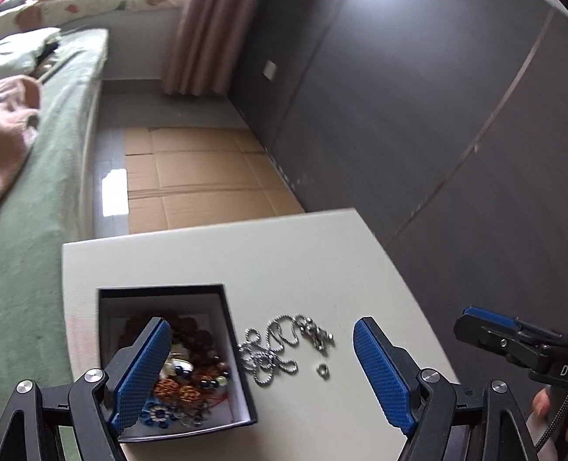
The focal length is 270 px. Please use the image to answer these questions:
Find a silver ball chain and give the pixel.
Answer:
(271, 347)

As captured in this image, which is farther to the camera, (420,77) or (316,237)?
(420,77)

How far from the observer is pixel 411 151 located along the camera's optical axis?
68.2 centimetres

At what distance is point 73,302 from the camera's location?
0.19m

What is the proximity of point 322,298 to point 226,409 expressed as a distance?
0.552 ft

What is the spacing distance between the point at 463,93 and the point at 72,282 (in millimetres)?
839

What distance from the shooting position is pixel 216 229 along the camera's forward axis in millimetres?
313

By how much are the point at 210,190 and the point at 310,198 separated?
0.39 metres

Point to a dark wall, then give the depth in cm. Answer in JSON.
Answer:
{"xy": [433, 96], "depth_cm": 58.5}

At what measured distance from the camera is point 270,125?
1242mm

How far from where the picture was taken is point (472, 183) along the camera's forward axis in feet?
1.78

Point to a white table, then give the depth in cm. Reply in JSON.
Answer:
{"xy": [302, 258], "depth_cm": 33.6}

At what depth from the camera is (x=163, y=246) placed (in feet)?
0.88

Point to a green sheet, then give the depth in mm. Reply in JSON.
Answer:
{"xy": [39, 214], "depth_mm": 221}

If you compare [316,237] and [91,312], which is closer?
[91,312]

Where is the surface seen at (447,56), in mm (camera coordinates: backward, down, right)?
(-513, -472, 450)

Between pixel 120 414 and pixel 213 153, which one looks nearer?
pixel 120 414

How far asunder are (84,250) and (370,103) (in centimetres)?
84.7

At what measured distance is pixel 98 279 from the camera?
212mm

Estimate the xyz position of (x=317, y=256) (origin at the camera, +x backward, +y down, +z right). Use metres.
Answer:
(-0.348, 0.034, 0.043)

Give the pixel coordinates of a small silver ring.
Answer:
(322, 371)

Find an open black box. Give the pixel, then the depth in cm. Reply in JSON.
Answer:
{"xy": [214, 305], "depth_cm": 20.6}

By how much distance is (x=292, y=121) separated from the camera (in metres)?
1.10
